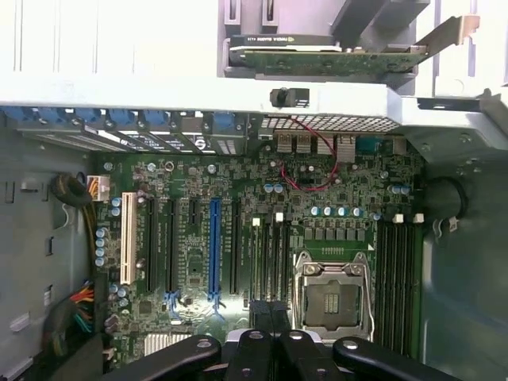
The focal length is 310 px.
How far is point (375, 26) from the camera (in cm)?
31.6
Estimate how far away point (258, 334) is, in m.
0.101
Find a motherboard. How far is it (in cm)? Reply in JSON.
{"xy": [203, 236], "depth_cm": 31.0}
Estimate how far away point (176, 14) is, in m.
0.314
